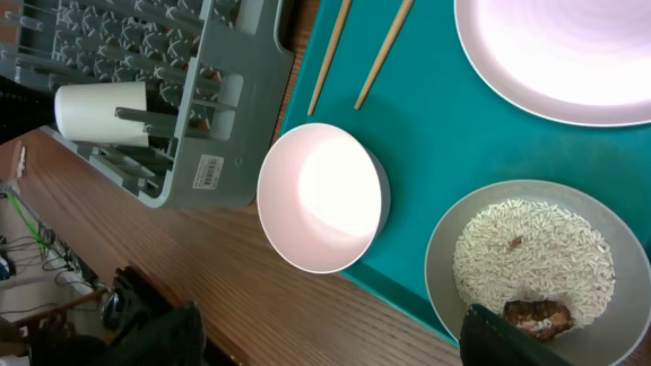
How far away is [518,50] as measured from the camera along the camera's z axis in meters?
0.251

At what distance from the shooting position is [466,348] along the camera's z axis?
0.299 feet

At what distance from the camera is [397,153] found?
30.6 centimetres

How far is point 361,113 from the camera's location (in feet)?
1.065

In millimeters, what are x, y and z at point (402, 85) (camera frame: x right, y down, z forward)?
(64, -81, 303)

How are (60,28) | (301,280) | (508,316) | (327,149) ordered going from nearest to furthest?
(508,316), (327,149), (301,280), (60,28)

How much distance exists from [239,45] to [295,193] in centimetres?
13.9

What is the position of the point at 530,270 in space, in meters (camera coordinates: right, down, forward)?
(0.135, 0.058, 0.238)

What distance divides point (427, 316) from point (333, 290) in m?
0.094

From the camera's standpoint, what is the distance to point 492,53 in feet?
0.843

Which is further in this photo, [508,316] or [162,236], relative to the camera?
[162,236]

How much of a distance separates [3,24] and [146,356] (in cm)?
70.8

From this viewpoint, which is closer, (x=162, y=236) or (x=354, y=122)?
(x=354, y=122)

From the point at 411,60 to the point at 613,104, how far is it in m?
0.141

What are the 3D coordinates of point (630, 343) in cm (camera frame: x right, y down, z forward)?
(15.9, 8.4, 18.7)

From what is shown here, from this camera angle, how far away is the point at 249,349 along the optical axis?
1.315 feet

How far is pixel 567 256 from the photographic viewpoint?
230 millimetres

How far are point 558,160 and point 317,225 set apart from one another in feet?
0.653

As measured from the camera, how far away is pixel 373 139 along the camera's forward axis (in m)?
0.318

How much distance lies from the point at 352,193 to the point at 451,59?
5.31 inches

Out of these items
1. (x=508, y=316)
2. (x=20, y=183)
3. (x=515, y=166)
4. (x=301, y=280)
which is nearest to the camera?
(x=508, y=316)

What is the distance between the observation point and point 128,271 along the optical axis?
51.2cm

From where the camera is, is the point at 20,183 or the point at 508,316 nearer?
the point at 508,316
